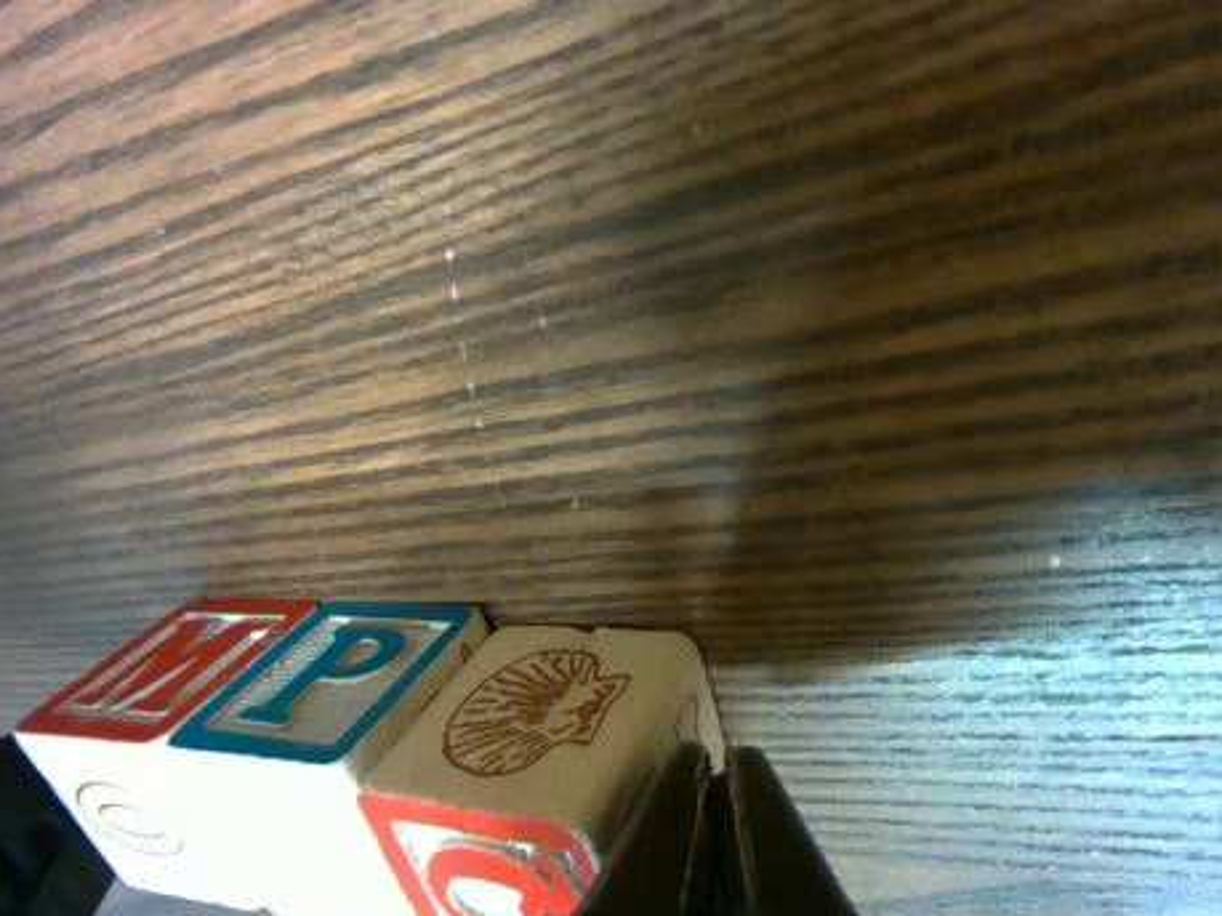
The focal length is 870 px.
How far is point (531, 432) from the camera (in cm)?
10.0
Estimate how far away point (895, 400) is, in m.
0.083
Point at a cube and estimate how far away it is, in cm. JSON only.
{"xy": [94, 736], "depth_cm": 10.7}
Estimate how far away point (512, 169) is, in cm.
8.5
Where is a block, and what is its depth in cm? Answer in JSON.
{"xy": [501, 789], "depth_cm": 8.8}
